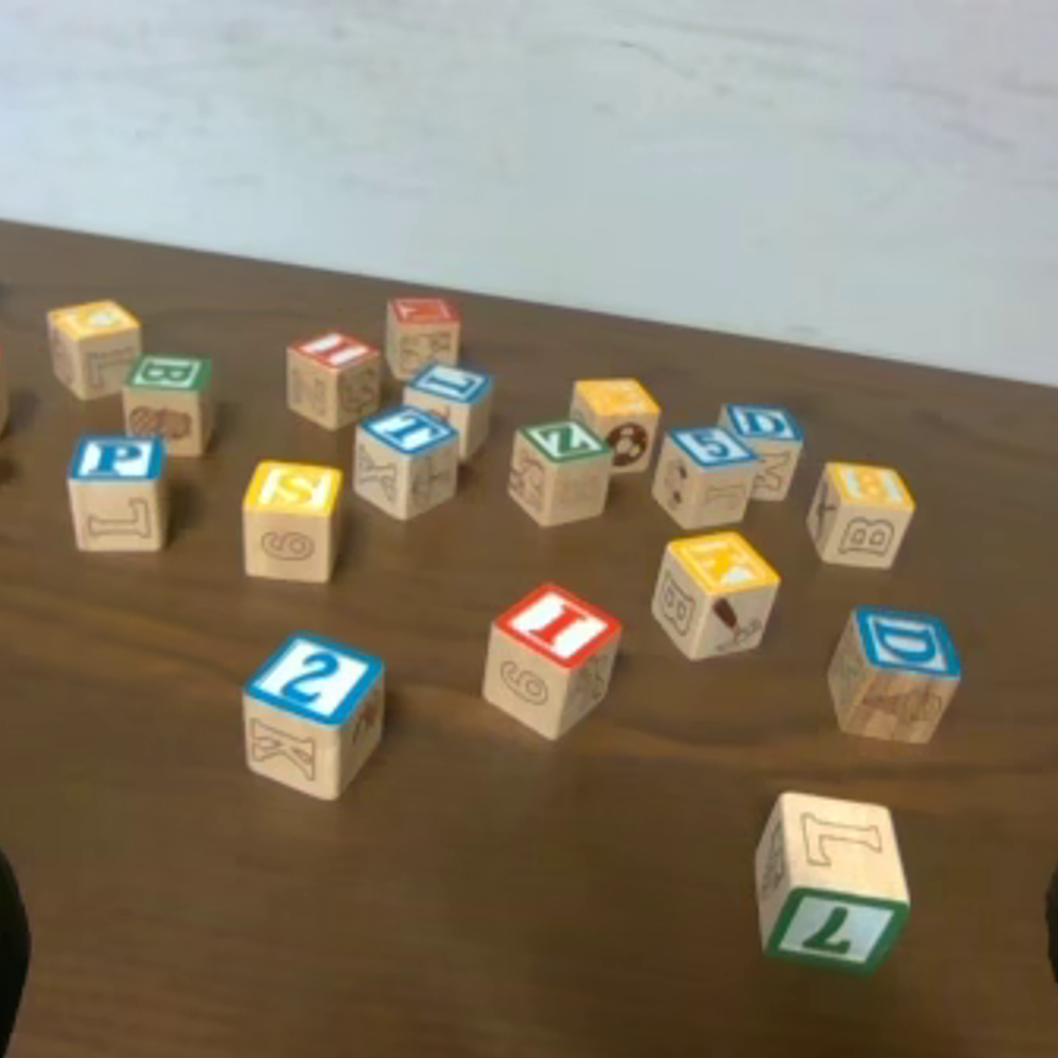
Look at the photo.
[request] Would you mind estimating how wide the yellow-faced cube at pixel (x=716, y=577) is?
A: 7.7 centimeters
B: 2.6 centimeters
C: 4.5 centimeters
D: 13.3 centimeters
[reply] C: 4.5 centimeters
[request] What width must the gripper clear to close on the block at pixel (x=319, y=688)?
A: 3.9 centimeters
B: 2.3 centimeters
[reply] A: 3.9 centimeters
